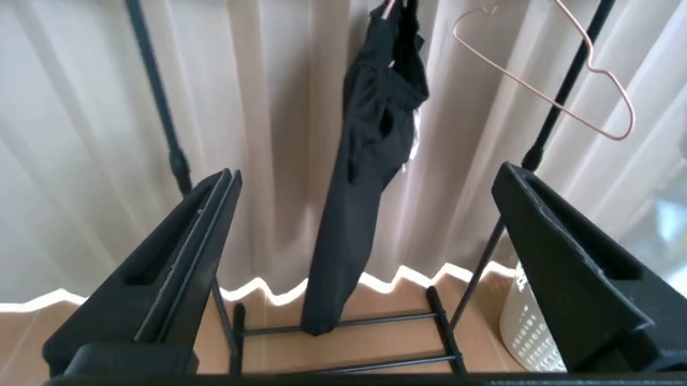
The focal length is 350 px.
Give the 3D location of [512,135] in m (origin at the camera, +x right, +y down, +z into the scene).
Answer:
(0.522, -0.166, 1.054)

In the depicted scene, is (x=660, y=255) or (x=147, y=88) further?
(x=660, y=255)

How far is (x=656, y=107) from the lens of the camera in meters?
1.01

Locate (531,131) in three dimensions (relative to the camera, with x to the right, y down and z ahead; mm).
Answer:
(562, -174, 1020)

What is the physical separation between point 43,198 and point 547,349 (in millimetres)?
1522

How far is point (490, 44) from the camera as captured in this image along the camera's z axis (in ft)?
2.71

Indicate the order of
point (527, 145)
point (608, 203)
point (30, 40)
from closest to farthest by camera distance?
1. point (30, 40)
2. point (527, 145)
3. point (608, 203)

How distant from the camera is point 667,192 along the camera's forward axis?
127.7 cm

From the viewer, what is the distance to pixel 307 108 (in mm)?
881

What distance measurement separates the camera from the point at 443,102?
0.93 metres

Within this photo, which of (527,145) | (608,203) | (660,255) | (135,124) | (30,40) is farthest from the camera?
(660,255)

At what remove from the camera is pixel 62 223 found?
1041 mm

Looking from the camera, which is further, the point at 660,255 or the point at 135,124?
the point at 660,255

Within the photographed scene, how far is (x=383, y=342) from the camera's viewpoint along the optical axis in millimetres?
1240

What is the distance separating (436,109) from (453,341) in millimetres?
822

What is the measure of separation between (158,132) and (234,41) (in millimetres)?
322

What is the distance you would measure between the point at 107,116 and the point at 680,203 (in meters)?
1.94

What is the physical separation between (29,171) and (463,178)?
1193 millimetres

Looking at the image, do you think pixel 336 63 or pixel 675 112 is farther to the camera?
pixel 675 112

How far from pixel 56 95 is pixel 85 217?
0.40 m

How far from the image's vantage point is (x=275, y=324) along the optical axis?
127.8 cm

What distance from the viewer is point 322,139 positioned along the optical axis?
3.047ft

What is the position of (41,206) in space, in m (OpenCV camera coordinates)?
(-0.844, 0.046, 0.987)
